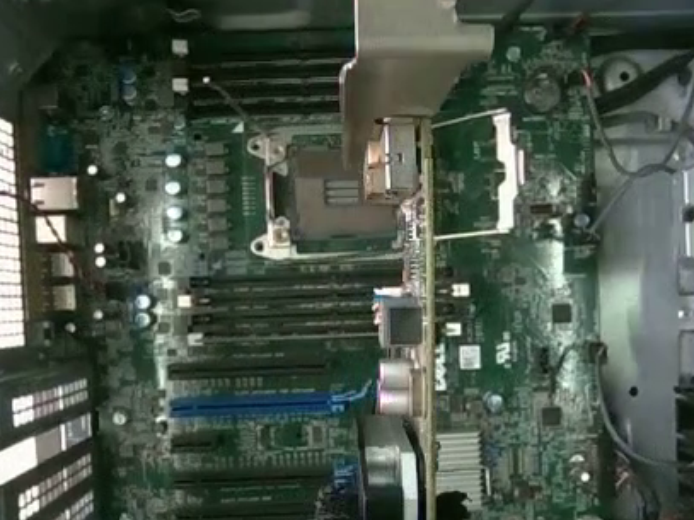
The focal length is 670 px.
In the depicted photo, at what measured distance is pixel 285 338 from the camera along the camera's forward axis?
0.371m

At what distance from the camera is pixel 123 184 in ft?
1.242

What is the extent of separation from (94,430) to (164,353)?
0.190 ft

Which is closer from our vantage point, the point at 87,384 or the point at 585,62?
the point at 87,384

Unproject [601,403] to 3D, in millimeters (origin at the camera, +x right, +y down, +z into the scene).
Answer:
(142, 80, 367)

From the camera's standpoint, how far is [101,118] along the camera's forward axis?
0.381 metres

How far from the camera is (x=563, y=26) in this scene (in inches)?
15.06

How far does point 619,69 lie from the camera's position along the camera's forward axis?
40.0 centimetres

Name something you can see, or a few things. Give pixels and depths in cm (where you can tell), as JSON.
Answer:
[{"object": "CPU socket", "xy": [318, 190], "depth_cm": 37.7}, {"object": "bracket", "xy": [410, 63]}, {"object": "gpu", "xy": [401, 479], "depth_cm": 13.2}, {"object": "slot covers", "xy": [48, 496], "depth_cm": 30.4}]

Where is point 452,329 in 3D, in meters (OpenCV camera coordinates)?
(0.056, 0.038, 0.356)

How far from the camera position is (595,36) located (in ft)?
1.296

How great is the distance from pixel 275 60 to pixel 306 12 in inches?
1.19

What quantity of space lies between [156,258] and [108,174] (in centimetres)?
5.3

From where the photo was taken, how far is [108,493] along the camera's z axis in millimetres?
369

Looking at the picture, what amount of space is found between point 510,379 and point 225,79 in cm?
23.1

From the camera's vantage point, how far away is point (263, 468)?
370 mm
